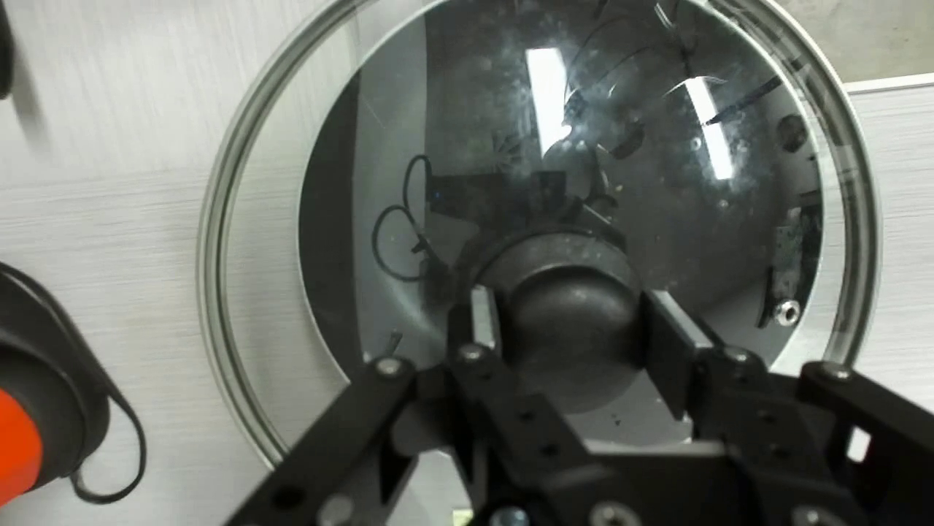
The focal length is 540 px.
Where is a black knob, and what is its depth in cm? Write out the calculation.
Location: (572, 315)
Edge pixels: (544, 234), (601, 405)
Apparent span = sqrt((601 - 544)^2 + (405 - 234)^2) = 180 px
Actual span: about 5.6 cm
Distance from the camera = focal length * actual span / apparent span = 540 * 5.6 / 180 = 16.8 cm
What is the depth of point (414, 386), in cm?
11.4
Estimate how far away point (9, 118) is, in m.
0.367
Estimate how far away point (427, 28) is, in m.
0.190
